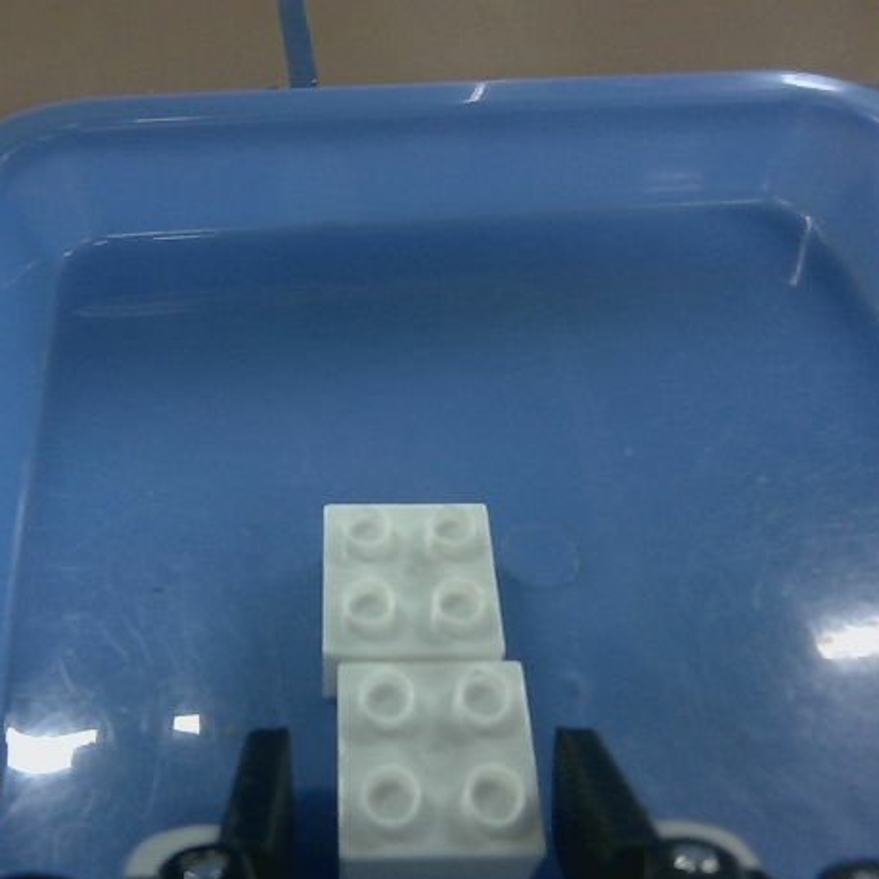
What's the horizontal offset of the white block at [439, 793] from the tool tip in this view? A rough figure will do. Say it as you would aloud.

One millimetre right.

